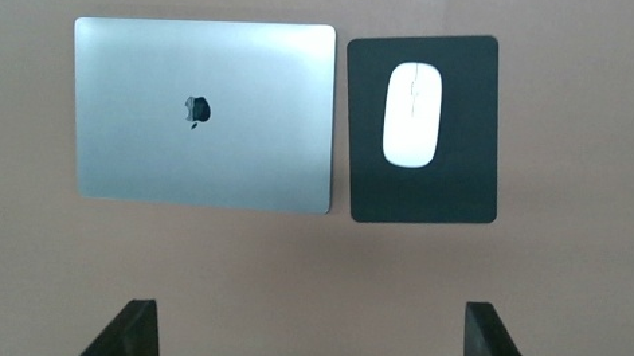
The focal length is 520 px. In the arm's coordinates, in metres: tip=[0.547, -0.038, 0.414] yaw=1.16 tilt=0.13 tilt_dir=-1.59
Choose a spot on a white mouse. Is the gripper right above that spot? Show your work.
White mouse: pixel (414, 94)
Going straight down, the gripper lands at: (381, 121)
Offset right in the image ≈ 0.036 m
Offset up in the image ≈ 0.030 m
Image right, in the arm's axes = (cos(yaw), sin(yaw)) = (cos(1.16), sin(1.16)) = (0.399, 0.917)
Image up, in the arm's axes = (-sin(yaw), cos(yaw)) = (-0.917, 0.399)
Move = offset right × image right + offset up × image up = 0.036 × (0.399, 0.917) + 0.030 × (-0.917, 0.399) = (-0.013, 0.045) m
Target = tip + move = (0.547, -0.038) + (-0.013, 0.045) = (0.534, 0.007) m
Distance to move = √((-0.013)² + 0.045²) = 0.047 m
Lined up (within 0.02 m)? 0.047 ≥ 0.02, so no
